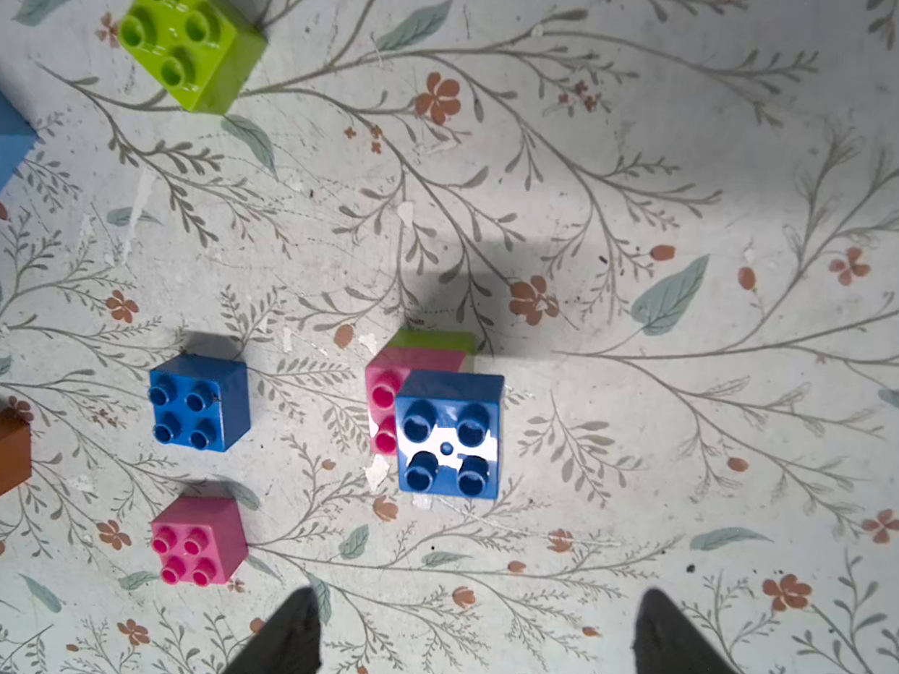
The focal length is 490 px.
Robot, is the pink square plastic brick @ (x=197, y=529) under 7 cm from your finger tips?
no
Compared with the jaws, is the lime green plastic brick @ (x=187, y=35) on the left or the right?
left
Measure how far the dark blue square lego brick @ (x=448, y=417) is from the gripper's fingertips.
5.7 cm
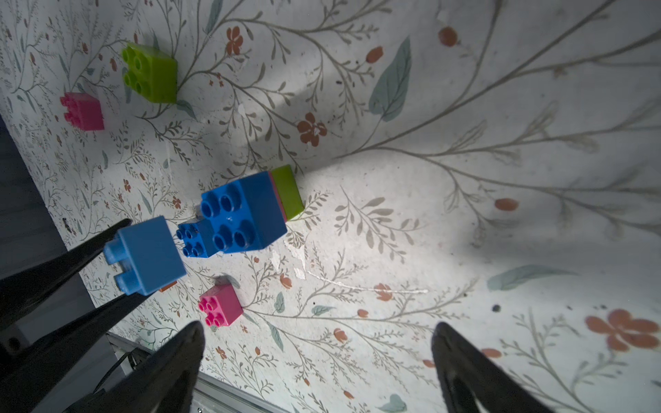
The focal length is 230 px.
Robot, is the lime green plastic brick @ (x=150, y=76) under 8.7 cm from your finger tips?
no
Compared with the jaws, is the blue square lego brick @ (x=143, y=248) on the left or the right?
left
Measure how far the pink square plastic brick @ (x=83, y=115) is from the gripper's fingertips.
33.6 cm
